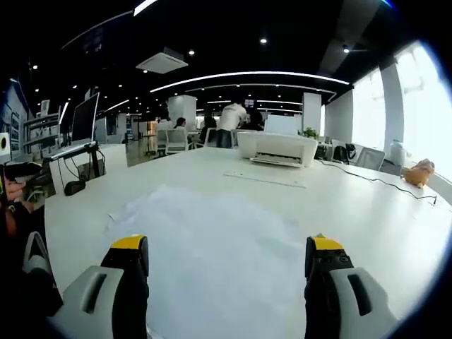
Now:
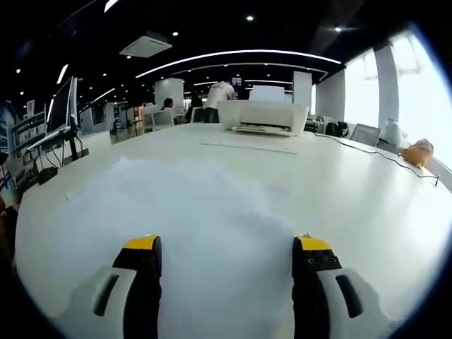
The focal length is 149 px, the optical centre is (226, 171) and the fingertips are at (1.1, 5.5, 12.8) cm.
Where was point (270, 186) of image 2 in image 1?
[286, 219]
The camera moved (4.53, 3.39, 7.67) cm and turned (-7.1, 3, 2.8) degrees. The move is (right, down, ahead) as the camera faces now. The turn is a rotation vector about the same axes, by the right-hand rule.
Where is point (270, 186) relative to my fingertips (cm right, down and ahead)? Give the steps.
In image 1: (286, 219)
Lens distortion: too large to triangulate
Depth by eye ≈ 20.7 cm
Right of the camera ≈ 6.3 cm
Down from the camera ≈ 2.2 cm
From the fingertips = (right, down, depth) - fingertips = (6.3, 2.2, 20.7) - (1.1, 5.5, 12.8) = (5.2, -3.3, 7.9) cm
Between the fingers? no
